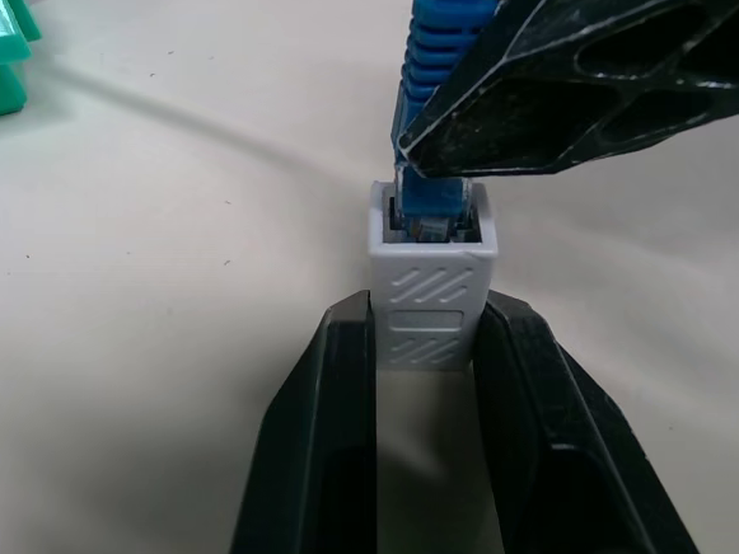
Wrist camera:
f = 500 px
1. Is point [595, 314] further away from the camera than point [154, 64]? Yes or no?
No.
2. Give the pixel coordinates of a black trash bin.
Not visible.
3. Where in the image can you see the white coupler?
[429, 280]
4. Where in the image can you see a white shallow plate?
Not in view.
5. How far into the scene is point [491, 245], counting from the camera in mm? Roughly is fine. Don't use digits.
Seventy-eight millimetres.
